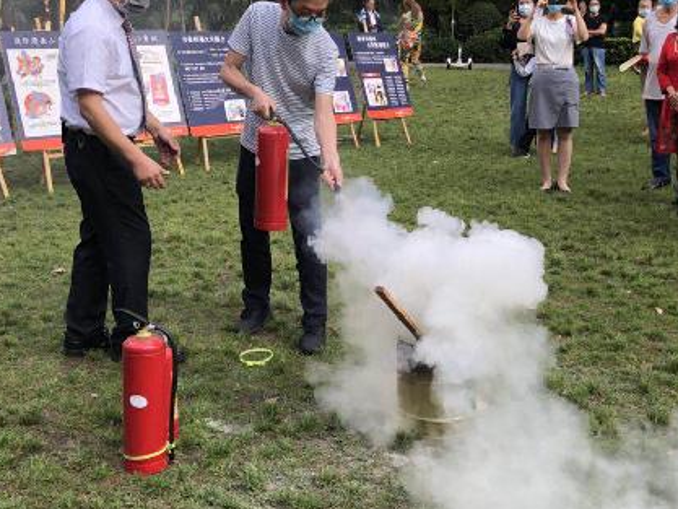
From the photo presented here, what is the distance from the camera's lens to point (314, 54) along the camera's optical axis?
196 inches

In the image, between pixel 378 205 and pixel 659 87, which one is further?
pixel 659 87

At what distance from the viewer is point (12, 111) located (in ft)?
34.3

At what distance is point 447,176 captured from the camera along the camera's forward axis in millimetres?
10280

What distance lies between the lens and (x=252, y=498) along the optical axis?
362 cm

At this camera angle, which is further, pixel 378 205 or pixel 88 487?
pixel 378 205

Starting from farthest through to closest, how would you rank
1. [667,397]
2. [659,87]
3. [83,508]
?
[659,87], [667,397], [83,508]

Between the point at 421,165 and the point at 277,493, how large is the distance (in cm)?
779

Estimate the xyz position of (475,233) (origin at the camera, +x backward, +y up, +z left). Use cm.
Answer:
(-417, 10, -65)

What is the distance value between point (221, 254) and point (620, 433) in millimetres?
4026

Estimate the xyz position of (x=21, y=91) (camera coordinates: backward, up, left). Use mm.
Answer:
(-10301, 1918, 3735)

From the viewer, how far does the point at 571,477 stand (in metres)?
3.62

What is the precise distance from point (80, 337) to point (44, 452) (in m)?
1.20

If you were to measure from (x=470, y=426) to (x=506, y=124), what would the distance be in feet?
35.8

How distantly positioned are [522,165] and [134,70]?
277 inches

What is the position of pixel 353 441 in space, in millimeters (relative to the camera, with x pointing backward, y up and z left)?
(-4116, -852, -67)

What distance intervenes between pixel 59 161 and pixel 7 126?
67.9 inches

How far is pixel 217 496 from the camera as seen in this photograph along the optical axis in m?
3.60

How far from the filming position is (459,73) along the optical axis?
24.5 meters

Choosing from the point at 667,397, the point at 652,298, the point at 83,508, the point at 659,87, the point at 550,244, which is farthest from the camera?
the point at 659,87

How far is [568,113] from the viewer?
8741 millimetres

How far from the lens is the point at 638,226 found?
789 cm

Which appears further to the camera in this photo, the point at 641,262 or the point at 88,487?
the point at 641,262
